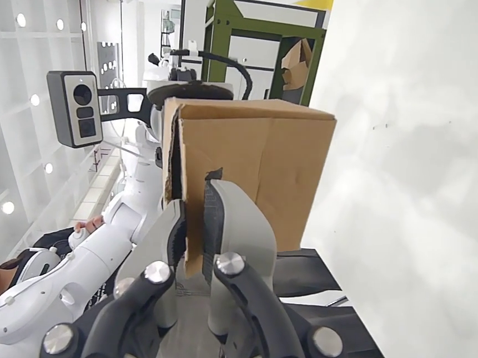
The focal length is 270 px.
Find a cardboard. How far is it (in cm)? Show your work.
Pixel: (295, 64)
Edge pixels: (296, 44), (296, 89)
Apparent span = 89 − 44 = 45 px
Real span ≈ 14.8 cm
Depth = focal length × real span ÷ apparent span = 270 × 14.8 ÷ 45 = 88.8 cm
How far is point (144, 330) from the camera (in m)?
0.075
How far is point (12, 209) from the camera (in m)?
4.092
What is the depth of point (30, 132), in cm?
431.4
